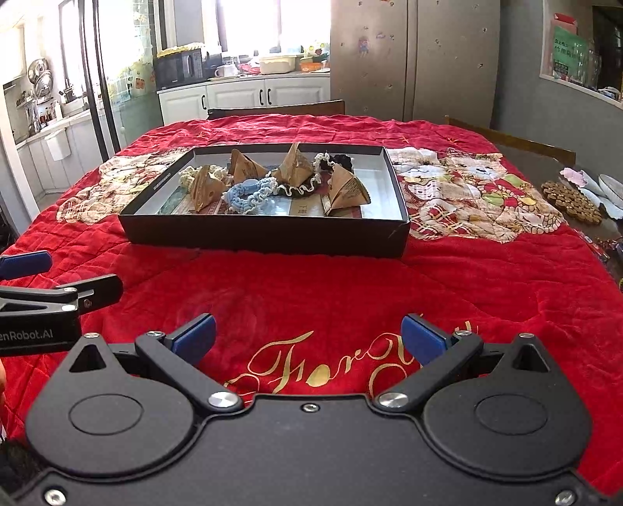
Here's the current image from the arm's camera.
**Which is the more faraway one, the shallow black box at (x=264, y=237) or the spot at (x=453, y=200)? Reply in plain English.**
Comparing the shallow black box at (x=264, y=237) with the spot at (x=453, y=200), the object at greater depth is the spot at (x=453, y=200).

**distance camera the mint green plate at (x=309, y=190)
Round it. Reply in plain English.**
The camera can't see the mint green plate from here.

